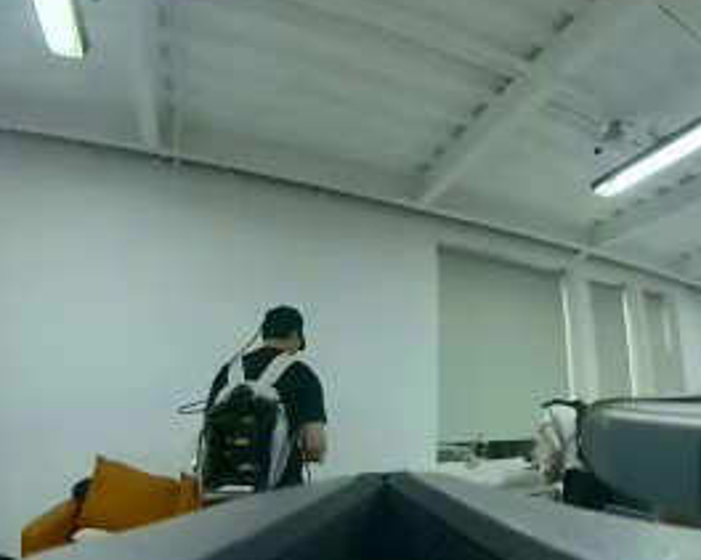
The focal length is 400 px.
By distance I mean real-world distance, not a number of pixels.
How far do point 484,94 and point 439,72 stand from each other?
30.2 centimetres

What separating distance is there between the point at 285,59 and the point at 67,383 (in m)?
2.129

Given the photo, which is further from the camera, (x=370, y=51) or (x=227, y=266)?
(x=227, y=266)

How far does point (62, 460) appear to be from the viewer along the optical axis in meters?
1.858

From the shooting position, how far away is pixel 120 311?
218.2 cm

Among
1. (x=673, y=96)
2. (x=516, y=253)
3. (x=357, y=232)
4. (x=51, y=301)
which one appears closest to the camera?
(x=673, y=96)

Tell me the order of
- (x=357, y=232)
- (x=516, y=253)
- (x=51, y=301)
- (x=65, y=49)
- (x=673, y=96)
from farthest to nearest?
(x=516, y=253), (x=357, y=232), (x=51, y=301), (x=673, y=96), (x=65, y=49)

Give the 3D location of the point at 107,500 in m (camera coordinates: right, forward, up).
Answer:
(-1.238, 1.721, -1.111)

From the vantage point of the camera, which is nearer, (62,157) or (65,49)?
(65,49)

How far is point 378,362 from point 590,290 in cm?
237.2

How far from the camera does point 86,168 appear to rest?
2311mm

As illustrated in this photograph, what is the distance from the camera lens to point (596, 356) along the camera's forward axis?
3.187m

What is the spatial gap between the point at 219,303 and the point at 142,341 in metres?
0.502

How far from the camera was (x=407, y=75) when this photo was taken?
1937mm

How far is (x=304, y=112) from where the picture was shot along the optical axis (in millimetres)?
2275

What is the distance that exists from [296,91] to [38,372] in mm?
2163

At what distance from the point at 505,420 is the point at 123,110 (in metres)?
3.468

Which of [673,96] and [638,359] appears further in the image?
[638,359]

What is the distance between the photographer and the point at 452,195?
291.6 centimetres

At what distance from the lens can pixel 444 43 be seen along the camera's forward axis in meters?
1.664

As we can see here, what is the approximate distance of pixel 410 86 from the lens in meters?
2.005

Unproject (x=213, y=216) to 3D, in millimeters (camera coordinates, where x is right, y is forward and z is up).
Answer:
(-888, 2509, 409)

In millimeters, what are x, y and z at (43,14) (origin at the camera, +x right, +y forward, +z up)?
(-1236, 1203, 1041)
